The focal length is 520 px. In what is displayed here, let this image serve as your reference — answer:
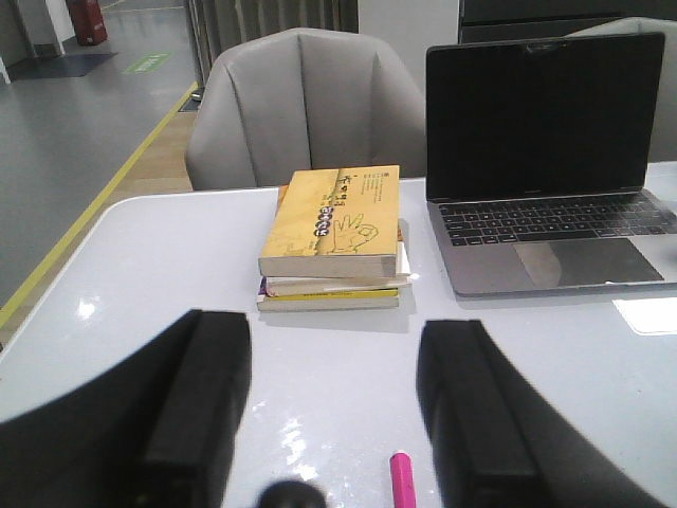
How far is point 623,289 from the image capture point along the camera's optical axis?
55.8cm

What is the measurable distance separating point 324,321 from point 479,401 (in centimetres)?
47.2

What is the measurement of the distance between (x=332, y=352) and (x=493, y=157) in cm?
37.0

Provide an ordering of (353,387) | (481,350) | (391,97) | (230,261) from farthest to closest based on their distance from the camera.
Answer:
(391,97), (230,261), (353,387), (481,350)

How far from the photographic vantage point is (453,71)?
0.667 m

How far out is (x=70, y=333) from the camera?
0.559 m

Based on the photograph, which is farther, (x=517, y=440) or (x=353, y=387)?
(x=353, y=387)

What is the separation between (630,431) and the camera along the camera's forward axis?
1.358ft

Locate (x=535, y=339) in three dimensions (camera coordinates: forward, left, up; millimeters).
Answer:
(506, -191, -106)

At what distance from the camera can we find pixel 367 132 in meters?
1.058

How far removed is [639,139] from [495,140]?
19.2 centimetres

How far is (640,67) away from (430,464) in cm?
56.6

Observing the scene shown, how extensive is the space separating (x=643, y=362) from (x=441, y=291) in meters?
0.199

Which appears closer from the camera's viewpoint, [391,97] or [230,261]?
[230,261]

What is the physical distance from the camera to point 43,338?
55.5cm

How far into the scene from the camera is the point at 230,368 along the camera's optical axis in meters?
0.094

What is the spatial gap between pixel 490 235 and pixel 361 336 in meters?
0.230

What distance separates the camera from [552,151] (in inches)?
27.92

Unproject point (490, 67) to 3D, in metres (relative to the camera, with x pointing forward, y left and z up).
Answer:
(0.666, -0.193, 0.208)

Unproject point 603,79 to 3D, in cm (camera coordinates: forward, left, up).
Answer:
(67.4, -34.0, 19.4)

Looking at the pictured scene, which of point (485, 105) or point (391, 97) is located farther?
point (391, 97)

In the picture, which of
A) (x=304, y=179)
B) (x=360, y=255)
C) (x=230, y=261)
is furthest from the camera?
(x=304, y=179)

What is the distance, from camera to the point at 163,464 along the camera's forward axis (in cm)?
7.4
